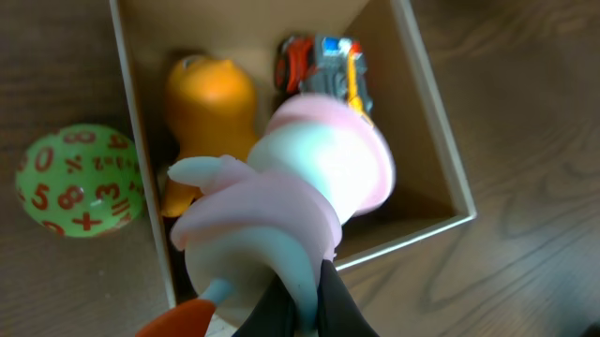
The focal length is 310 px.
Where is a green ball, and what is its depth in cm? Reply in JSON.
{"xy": [80, 191], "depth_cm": 15.9}
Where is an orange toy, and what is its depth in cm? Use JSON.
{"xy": [211, 93], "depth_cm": 19.1}
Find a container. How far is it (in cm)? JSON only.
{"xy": [234, 29], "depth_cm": 24.4}
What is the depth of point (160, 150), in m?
0.23
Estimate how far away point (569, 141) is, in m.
0.43
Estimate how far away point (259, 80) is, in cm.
27.8
